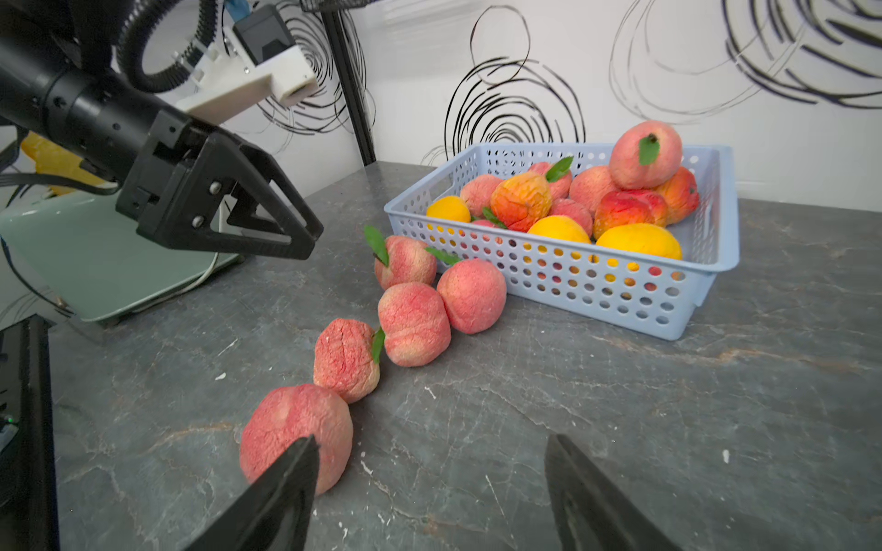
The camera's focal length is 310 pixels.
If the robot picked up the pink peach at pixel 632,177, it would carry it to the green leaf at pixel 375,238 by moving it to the left in the frame.
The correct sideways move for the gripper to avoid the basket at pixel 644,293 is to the left.
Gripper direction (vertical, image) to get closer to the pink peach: up.
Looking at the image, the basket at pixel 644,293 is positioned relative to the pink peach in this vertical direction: down.
